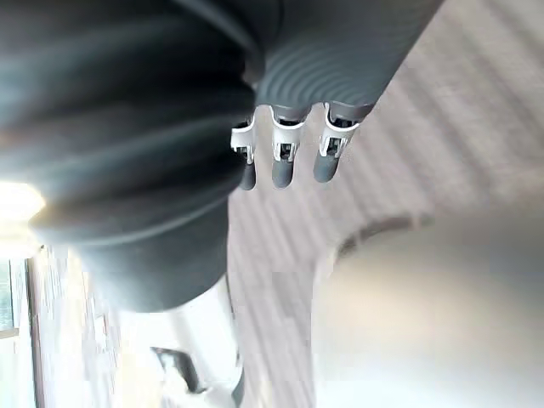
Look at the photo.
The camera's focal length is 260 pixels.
does the surface at (447, 95) sit further than 100 cm away from the lens
(A) No
(B) Yes
A
what is distance of the surface at (376, 277) to the camera
(A) 31.2 cm
(B) 14.4 cm
B
Checking: how far is the surface at (188, 297) from my camera right now?
(A) 7.4 cm
(B) 1.8 cm
(C) 0.9 cm
(D) 3.6 cm
A
Depth to the surface at (456, 19), please.
(A) 24.1 cm
(B) 52.1 cm
(C) 11.1 cm
B
Which one is more in the foreground, the surface at (381, 139) or the surface at (306, 184)?
(A) the surface at (306, 184)
(B) the surface at (381, 139)
B
